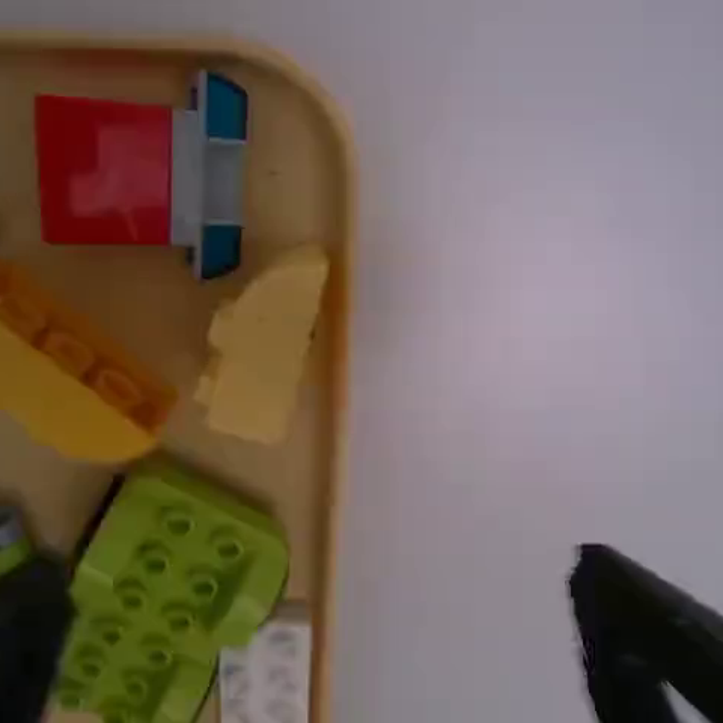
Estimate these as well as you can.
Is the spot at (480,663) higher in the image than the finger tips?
No.
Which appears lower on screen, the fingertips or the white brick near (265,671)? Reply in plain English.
In the camera image, the white brick near (265,671) appears lower than the fingertips.
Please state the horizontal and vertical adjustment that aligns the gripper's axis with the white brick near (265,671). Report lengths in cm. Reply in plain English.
The in-plane displacement from the gripper axis to the white brick near (265,671) amounts to 1.9 cm to the left and 10.8 cm down.
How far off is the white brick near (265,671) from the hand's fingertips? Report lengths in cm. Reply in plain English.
Measured from the fingertips, the white brick near (265,671) is 12.7 cm away.
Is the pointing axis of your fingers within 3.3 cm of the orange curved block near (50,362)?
No.
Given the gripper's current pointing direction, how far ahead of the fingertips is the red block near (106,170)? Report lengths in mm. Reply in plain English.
To be level with the red block near (106,170), the gripper must still advance 64 mm.
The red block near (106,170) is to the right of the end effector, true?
No.
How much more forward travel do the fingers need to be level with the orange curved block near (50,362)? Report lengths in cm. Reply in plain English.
To be level with the orange curved block near (50,362), the gripper must still advance 5.5 cm.
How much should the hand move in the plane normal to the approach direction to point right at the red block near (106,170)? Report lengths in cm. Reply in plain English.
In the end effector's frame, pointing the fingers straight at the red block near (106,170) calls for a shift of 4.7 cm to the left and 5.5 cm up.
